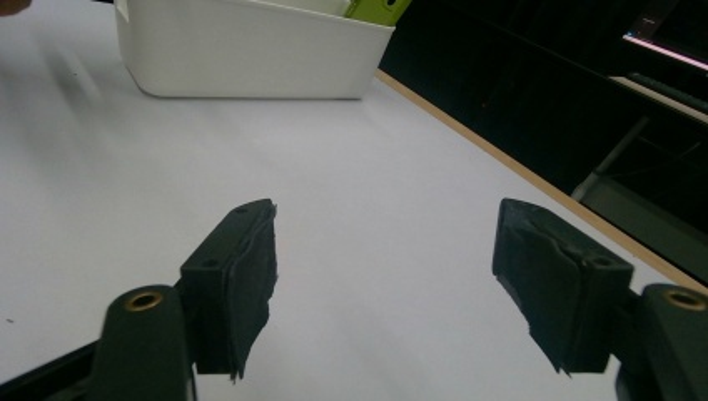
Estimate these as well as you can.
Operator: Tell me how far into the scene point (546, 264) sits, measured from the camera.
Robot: Its depth is about 7.9 cm.
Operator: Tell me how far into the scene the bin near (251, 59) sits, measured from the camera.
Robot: Its depth is about 33.9 cm.
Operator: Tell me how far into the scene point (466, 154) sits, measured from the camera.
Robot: Its depth is about 44.4 cm.
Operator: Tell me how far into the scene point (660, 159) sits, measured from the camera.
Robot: Its depth is about 152.2 cm.
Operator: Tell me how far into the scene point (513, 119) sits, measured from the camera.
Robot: Its depth is about 172.0 cm.
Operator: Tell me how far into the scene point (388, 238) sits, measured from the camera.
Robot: Its depth is about 27.0 cm.
